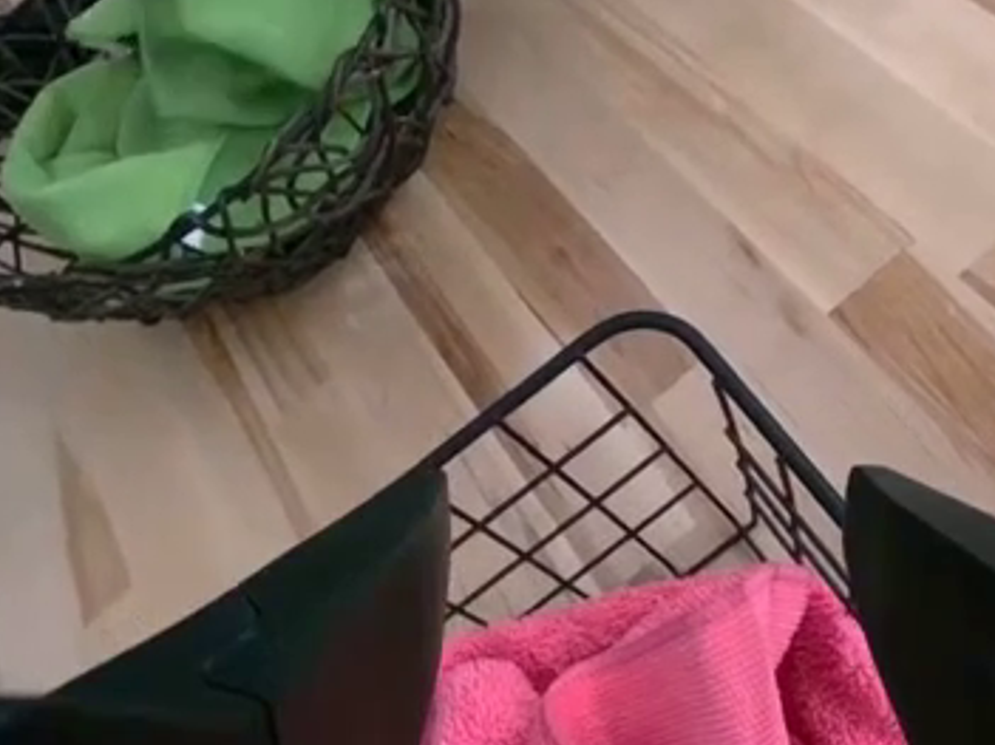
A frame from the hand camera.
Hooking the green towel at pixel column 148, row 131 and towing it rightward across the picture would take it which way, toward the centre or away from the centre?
Toward the centre
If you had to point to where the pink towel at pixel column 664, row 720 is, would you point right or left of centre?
Right
